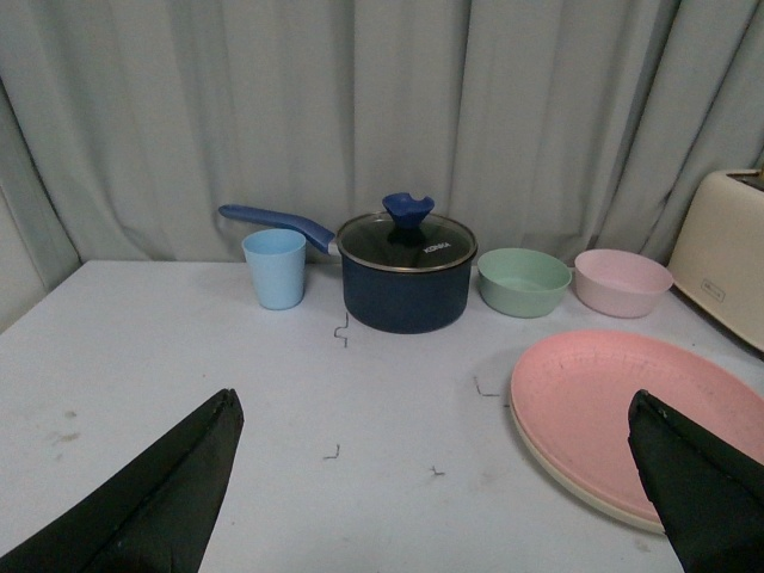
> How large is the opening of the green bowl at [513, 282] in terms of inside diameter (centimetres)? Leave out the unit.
10.8
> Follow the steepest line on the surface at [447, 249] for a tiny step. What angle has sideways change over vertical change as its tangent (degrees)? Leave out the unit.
75
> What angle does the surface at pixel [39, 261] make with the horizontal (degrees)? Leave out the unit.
89
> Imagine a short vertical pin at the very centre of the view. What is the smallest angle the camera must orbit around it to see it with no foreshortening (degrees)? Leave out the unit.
30
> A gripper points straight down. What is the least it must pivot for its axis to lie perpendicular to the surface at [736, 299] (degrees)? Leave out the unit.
89
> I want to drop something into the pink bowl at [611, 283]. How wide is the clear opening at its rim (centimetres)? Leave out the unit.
10.9
